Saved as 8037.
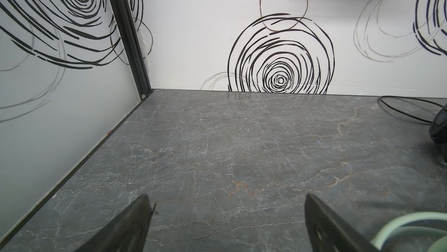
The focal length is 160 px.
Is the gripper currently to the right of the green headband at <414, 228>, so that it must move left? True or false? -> false
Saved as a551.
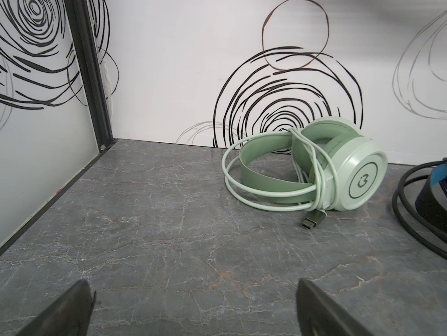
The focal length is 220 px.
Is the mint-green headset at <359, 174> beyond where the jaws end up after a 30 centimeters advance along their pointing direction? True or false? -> false
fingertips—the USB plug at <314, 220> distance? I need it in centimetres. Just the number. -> 26.5
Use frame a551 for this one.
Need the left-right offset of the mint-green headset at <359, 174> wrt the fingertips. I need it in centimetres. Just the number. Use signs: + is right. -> 21.3
